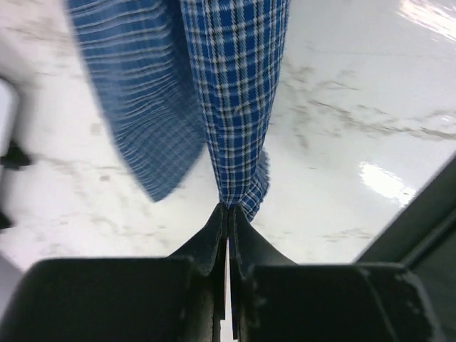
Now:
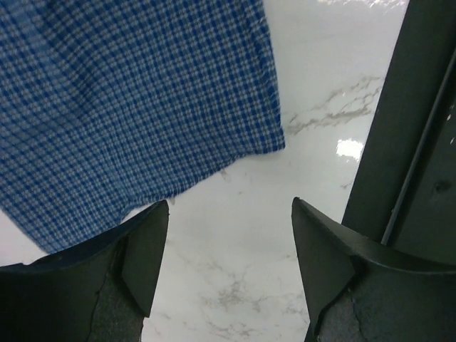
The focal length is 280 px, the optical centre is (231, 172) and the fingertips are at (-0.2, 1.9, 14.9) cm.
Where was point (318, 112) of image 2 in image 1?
[415, 123]
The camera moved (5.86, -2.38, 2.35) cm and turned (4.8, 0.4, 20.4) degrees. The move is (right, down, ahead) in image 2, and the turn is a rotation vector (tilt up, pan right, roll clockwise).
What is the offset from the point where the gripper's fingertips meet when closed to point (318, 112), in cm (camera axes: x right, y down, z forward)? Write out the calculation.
In image 1: (415, 123)
Lens distortion: small
Without the rotation = (415, 123) rotated by (-4.8, -0.4, -20.4) degrees = (385, 88)
Parallax in x = 385 − 318 = 67 px
Pixels from centre = 385 − 231 = 154 px
Depth = (focal length × move right − pixels from centre × move ahead) / parallax = (280 × 5.86 − 154 × 2.35) / 67 = (1640.8 − 361.9) / 67 = 1278.9 / 67 = 19.1 cm
Right of the camera = (x − centre x) × depth / focal length = (318 − 231) × 19.1 / 280 = 5.9 cm
Down from the camera = (y − centre y) × depth / focal length = (112 − 172) × 19.1 / 280 = -4.1 cm
From the fingertips = (right, down, depth) − fingertips = (5.9, -4.1, 19.1) − (-0.2, 1.9, 14.9) = (6.1, -6.0, 4.2) cm
Between the fingers? no
